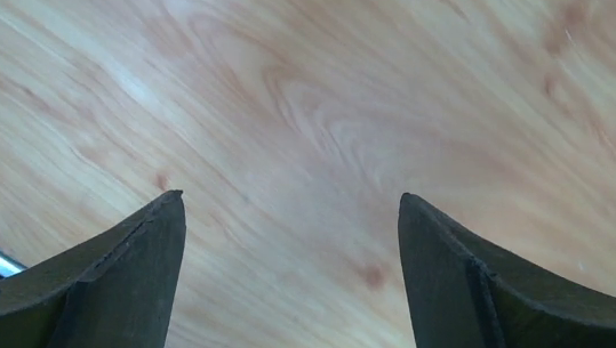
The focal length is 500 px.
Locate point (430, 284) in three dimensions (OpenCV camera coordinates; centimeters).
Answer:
(2.8, 2.6, 11.7)

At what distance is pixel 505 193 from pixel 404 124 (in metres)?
0.073

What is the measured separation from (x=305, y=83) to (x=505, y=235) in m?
0.147

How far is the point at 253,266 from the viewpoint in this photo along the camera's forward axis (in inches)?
11.12

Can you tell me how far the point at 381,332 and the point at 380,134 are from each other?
128 millimetres

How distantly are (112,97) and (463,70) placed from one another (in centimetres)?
17.6

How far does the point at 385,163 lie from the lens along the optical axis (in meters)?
0.265

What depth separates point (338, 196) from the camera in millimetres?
270

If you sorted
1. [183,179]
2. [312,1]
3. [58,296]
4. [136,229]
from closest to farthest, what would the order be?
[58,296] < [136,229] < [312,1] < [183,179]

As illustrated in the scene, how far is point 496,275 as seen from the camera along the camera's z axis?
3.47 inches

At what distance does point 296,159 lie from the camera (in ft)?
0.852

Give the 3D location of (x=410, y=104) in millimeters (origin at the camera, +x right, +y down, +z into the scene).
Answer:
(53, -36, 253)

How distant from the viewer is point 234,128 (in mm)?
250

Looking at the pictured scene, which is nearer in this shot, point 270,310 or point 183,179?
point 183,179

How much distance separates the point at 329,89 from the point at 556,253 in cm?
16.9

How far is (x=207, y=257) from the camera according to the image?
0.278 meters

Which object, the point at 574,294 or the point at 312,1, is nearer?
the point at 574,294

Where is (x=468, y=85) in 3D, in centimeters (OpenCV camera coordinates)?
(8.2, -4.6, 25.2)

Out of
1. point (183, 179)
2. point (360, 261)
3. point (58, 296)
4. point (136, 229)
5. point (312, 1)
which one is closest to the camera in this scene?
point (58, 296)

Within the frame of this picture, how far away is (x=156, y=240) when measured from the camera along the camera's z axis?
115 mm

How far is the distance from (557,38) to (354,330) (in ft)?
0.651

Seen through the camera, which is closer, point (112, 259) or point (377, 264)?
point (112, 259)

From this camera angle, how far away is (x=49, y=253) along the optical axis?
0.882 ft
